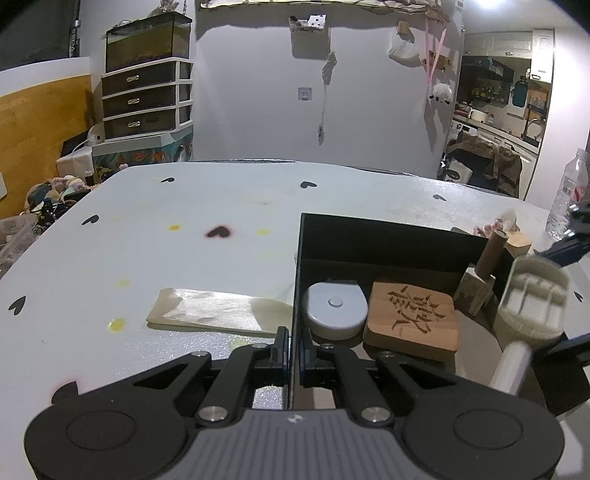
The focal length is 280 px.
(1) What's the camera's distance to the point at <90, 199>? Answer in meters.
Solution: 0.382m
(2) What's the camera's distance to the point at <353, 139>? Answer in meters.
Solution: 1.050m
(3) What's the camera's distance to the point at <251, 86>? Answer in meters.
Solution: 0.919m
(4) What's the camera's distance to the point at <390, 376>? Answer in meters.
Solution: 0.080m
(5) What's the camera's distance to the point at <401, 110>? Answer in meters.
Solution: 0.956m
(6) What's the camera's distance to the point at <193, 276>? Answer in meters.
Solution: 0.248m
